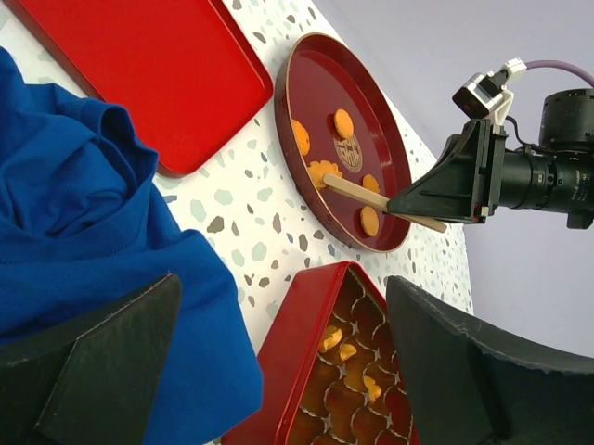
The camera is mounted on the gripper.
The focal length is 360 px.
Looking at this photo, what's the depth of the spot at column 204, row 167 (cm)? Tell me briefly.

Around 30.3 centimetres.

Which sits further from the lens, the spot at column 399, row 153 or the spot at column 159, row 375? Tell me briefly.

The spot at column 399, row 153, I'd say.

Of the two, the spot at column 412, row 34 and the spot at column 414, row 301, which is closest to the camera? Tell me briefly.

The spot at column 414, row 301.

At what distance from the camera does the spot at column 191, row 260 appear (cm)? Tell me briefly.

Depth: 19.7 centimetres.

